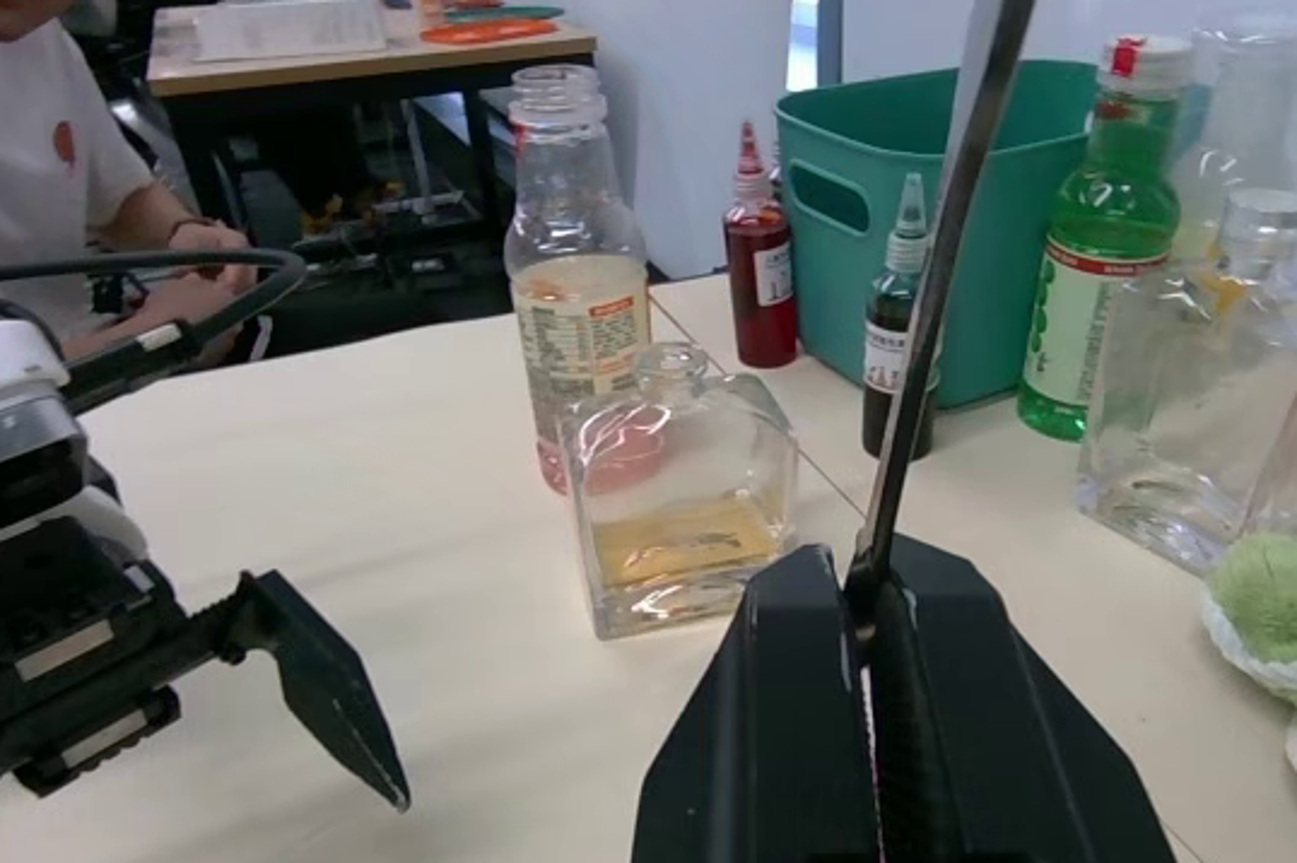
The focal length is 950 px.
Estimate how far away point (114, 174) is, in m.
0.996
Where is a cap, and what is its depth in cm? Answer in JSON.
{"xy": [1146, 66], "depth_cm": 41.8}
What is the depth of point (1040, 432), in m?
0.518
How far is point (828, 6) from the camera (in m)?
1.225
